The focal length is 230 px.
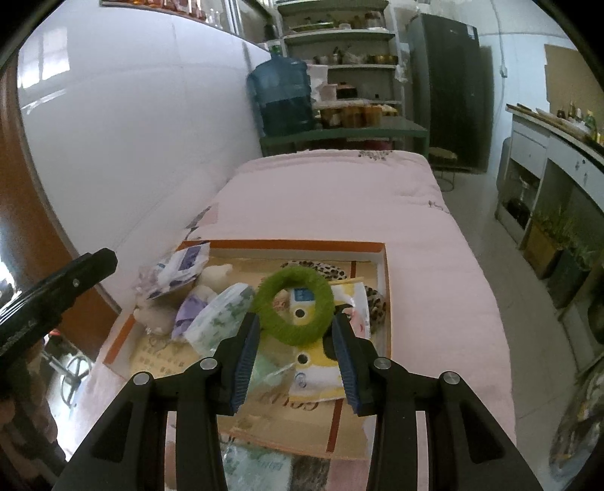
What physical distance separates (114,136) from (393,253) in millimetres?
490

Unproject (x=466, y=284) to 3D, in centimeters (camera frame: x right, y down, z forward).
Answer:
(21.2, 3.2, 23.7)

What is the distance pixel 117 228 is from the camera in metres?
0.302

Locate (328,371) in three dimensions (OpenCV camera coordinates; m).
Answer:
(0.026, 0.092, 0.175)

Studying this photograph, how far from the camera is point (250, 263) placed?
1.045ft

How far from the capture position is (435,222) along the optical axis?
0.335 metres

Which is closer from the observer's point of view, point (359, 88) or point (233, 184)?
point (233, 184)

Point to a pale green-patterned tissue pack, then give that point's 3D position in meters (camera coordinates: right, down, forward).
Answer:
[219,314], at (-0.067, 0.047, 0.189)

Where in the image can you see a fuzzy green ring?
(321,302)

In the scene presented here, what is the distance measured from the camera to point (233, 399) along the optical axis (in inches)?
2.71

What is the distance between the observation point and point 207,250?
30.0cm

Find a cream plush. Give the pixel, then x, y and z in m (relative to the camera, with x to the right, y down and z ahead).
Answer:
[157, 317], at (-0.156, 0.065, 0.220)

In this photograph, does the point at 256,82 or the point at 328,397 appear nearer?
the point at 328,397

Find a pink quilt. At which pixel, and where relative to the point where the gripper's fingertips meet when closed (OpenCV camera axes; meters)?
(340,196), offset (0.080, -0.155, 0.299)

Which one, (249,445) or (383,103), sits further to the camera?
(383,103)

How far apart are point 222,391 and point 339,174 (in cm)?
50.8

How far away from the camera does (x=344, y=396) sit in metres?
0.165

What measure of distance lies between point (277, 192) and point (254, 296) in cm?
32.8

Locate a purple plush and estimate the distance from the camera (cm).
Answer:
(189, 310), 21.5 cm

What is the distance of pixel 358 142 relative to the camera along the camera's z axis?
1451 millimetres

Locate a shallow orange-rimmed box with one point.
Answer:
(382, 265)

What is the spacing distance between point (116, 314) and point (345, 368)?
1.234 ft

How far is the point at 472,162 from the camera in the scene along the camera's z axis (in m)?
1.633
